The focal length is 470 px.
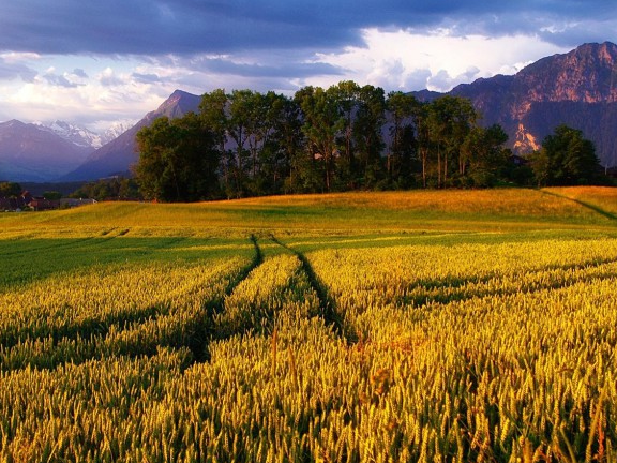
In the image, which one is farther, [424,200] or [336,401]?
[424,200]

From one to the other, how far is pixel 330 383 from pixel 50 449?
1.83 meters

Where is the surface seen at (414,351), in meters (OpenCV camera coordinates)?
(0.92, 1.04, 4.06)

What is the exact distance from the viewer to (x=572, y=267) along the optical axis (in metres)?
11.0

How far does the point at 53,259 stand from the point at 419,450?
59.9ft

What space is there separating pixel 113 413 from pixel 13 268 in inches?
565

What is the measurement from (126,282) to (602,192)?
66.7 meters

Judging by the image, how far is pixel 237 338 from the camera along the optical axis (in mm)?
5390

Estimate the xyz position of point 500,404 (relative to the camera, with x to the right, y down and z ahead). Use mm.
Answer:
(1131, 1021, 2743)

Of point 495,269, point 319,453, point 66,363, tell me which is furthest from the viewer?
point 495,269

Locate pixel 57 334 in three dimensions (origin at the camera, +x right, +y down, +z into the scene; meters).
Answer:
(-3.42, 1.41, 6.23)

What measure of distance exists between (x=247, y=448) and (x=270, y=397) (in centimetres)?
72

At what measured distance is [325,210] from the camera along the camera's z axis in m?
53.1

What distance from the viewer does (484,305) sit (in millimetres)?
6319

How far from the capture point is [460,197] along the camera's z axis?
59905mm

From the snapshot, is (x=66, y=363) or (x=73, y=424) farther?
(x=66, y=363)

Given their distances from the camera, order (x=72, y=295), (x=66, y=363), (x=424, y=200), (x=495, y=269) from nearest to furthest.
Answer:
(x=66, y=363), (x=72, y=295), (x=495, y=269), (x=424, y=200)

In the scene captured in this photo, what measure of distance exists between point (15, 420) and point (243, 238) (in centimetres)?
2670

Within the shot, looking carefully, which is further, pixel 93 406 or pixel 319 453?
pixel 93 406

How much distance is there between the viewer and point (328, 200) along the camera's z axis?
58179mm

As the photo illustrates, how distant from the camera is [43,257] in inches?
732

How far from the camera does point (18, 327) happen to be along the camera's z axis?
6.22 meters

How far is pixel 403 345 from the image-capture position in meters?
4.35
